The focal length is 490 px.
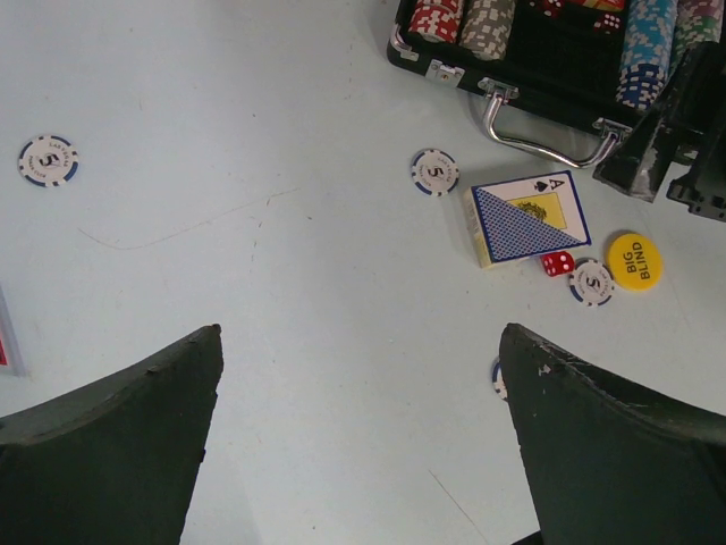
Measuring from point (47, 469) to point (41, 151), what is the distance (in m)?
0.374

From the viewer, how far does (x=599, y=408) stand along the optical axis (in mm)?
86

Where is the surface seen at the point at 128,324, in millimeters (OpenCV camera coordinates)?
(-169, 37, 350)

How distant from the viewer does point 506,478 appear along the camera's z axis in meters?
0.369

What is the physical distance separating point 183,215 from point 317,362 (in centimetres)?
15.1

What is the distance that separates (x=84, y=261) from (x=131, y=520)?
312 mm

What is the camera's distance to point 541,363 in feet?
0.375

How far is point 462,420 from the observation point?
0.373 metres

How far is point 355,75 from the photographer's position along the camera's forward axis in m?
0.416

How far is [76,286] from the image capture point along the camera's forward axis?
0.350m

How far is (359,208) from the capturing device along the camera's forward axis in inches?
15.48

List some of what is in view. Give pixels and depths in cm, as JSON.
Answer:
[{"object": "blue-backed card deck", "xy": [528, 219], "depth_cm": 39.1}, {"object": "white-and-blue single chip", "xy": [591, 283], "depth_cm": 40.8}, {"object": "small red die", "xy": [556, 265], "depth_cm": 39.4}]

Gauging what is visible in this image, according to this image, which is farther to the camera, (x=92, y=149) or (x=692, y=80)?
(x=92, y=149)

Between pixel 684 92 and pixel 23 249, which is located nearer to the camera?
pixel 684 92

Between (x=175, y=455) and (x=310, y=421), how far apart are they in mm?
252

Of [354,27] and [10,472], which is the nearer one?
[10,472]

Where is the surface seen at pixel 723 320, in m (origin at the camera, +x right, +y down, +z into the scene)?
(0.315, 0.042, 0.423)

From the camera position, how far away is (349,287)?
0.379 metres
